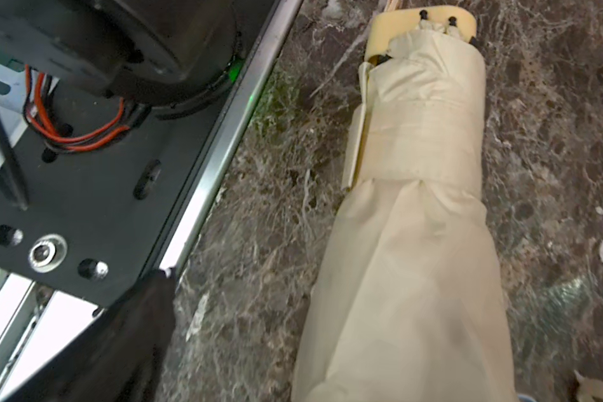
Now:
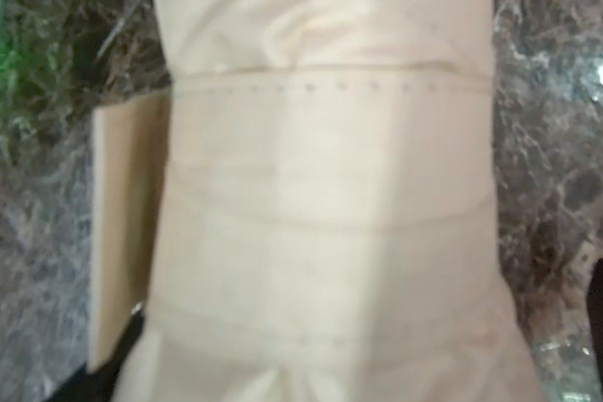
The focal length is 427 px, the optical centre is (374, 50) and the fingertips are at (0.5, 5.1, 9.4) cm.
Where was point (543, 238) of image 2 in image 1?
[503, 230]
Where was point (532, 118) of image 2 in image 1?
[501, 170]
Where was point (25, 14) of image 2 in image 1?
[281, 72]
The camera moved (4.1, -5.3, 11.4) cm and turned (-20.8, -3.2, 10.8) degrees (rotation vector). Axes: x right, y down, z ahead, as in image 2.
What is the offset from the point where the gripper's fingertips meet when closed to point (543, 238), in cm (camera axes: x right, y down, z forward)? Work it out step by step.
In image 1: (503, 230)
Lens distortion: small
Without the rotation = (503, 230) rotated by (20.8, 3.2, -10.8) degrees = (535, 40)
Parallax in y = 40 - 238 = -198 px
Pixels from centre = 40 - 50 = -10 px
Depth = (focal length · move down - pixels from centre · move ahead) / parallax = (427 · (-5.3) - (-10) · 11.4) / (-198) = (-2263.1 - (-114)) / (-198) = -2149.1 / (-198) = 10.9 cm
Right of the camera ≈ 4.3 cm
Down from the camera ≈ 4.5 cm
Offset = (right, down, depth) - fingertips = (4.3, 4.5, 10.9) - (0.5, 5.1, 9.4) = (3.8, -0.6, 1.5) cm
Would the fingertips close on that exact spot? no
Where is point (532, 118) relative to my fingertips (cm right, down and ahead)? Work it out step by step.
In image 1: (501, 170)
Lens distortion: small, but non-square pixels can throw off triangulation
Estimated depth ≈ 10.7 cm
Right of the camera = (x - centre x) · depth / focal length = (532 - 374) · 10.7 / 427 = 4.0 cm
Down from the camera = (y - centre y) · depth / focal length = (118 - 50) · 10.7 / 427 = 1.7 cm
Offset = (right, down, depth) - fingertips = (4.0, 1.7, 10.7) - (0.5, 5.1, 9.4) = (3.5, -3.4, 1.3) cm
Would the fingertips close on that exact spot? no
